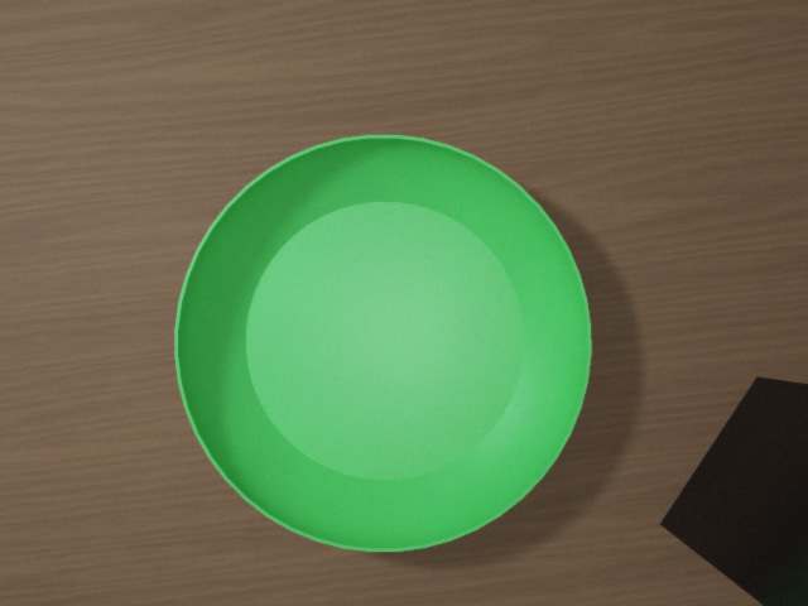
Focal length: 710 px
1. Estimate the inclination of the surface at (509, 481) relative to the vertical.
33°
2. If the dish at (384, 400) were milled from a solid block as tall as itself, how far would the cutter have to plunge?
2.3 centimeters
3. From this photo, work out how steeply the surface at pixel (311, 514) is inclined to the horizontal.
56°
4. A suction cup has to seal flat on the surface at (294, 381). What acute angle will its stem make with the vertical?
0°
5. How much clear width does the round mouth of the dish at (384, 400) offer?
13.7 centimeters
